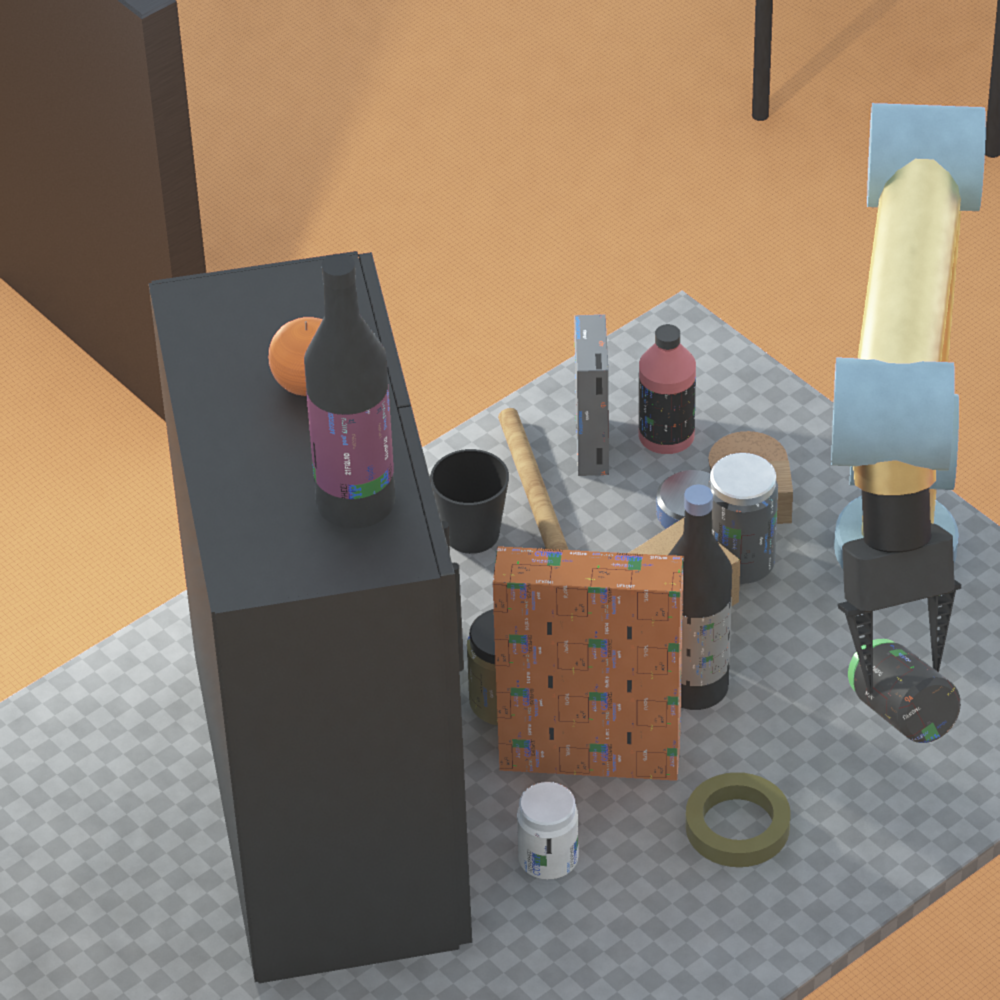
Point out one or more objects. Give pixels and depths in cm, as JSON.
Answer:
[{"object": "box", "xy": [591, 394], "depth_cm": 420.2}]

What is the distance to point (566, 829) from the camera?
3821mm

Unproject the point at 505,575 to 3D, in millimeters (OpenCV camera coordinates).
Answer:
(6, 78, 3772)

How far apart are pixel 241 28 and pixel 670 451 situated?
79.96 inches

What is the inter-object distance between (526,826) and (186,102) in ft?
5.01

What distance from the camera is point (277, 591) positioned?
340.0cm

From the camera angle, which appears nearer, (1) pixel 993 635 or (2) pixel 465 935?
(2) pixel 465 935

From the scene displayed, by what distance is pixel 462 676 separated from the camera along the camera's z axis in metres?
4.08

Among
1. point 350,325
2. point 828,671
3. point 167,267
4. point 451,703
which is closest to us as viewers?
point 350,325

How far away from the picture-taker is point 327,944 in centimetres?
376.0

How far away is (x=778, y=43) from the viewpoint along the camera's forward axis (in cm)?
603.8

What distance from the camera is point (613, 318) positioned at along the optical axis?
5.57m

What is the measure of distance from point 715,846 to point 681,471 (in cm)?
55.5

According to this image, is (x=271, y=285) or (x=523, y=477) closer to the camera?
(x=271, y=285)

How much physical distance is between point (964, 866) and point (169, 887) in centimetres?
84.7

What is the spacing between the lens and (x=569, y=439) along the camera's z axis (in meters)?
4.34

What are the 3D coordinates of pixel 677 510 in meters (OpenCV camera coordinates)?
(0.205, 0.012, 4.204)

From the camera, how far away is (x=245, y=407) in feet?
11.73
